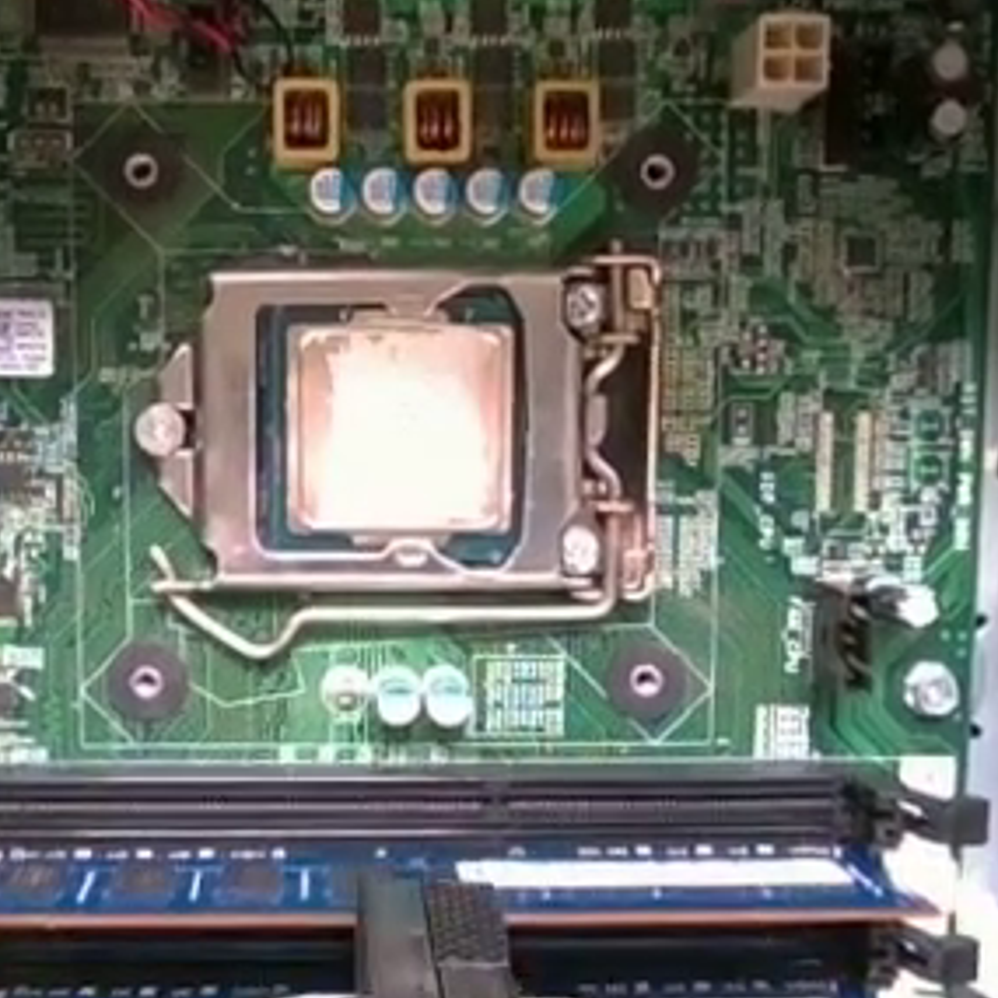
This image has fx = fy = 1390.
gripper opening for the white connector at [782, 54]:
1.3 centimeters
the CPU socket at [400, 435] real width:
5.2 centimeters
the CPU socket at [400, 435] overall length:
7.3 centimeters
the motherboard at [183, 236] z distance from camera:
20.2 centimeters
